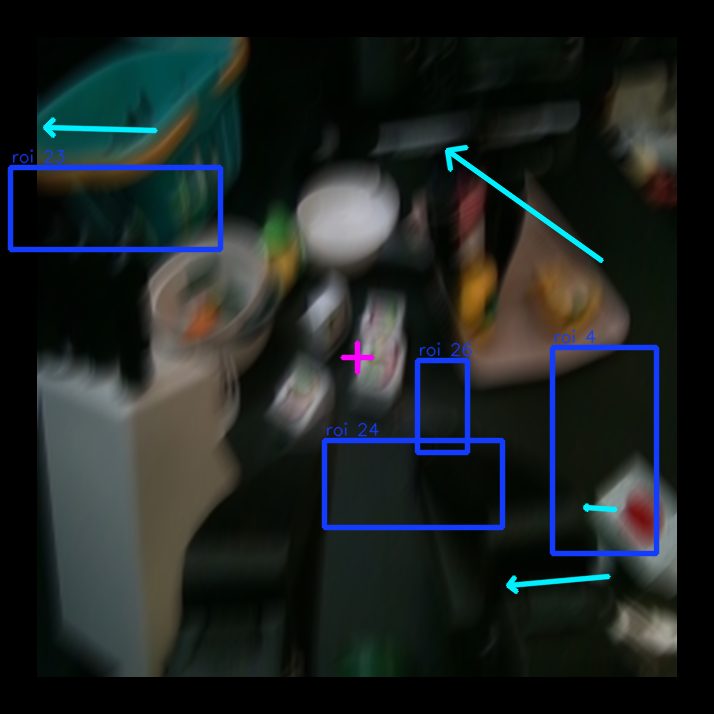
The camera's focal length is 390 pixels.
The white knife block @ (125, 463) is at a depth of 211 mm.
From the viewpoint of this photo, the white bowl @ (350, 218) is 498 mm away.
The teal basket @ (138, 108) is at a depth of 578 mm.
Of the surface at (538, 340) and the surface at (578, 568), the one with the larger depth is the surface at (538, 340).
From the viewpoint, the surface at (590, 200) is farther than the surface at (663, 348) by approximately 124 mm.
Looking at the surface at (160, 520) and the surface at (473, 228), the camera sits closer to the surface at (160, 520).
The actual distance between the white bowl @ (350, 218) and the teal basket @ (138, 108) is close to 359 mm.
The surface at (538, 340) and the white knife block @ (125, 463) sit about 349 mm from each other.
